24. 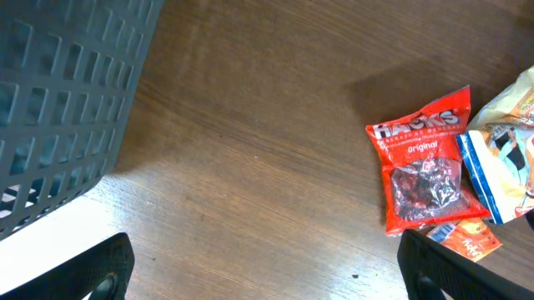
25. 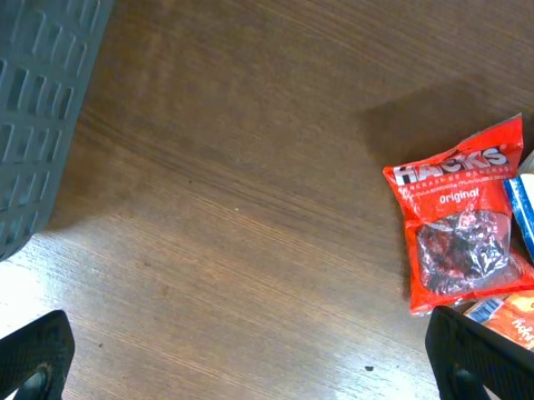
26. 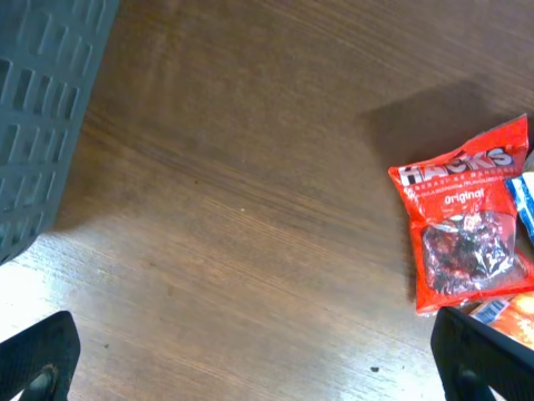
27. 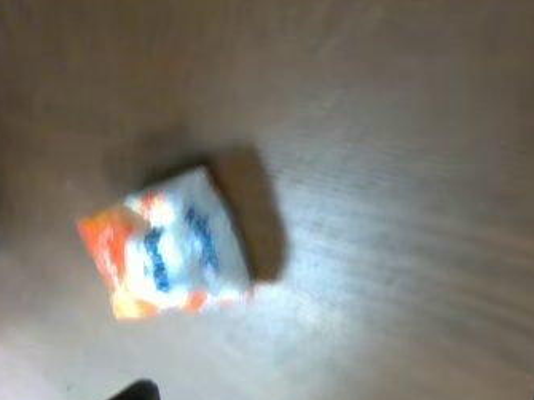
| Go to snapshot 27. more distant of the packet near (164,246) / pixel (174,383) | Pixel (174,383) |
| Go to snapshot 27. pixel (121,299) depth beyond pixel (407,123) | 3.5 inches |
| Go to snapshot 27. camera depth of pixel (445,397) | 6.5 inches |
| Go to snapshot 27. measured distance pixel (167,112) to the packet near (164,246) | 2.2 inches |
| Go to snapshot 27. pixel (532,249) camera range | 5.1 inches |
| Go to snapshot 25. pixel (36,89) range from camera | 9.7 inches |
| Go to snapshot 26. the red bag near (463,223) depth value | 12.1 inches |
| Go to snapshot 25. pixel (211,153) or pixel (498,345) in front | Pixel (498,345) |
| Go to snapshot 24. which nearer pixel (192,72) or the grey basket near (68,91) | The grey basket near (68,91) |
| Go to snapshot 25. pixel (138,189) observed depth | 13.7 inches |
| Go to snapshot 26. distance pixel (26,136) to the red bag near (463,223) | 13.6 inches |
